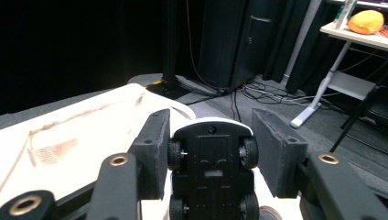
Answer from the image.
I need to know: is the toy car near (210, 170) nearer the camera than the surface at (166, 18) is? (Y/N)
Y
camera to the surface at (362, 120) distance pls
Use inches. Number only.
64
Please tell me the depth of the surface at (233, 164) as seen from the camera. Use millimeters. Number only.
91
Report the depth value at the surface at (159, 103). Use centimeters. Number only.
34
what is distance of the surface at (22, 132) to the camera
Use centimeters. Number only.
19
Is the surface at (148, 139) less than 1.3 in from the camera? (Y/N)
N
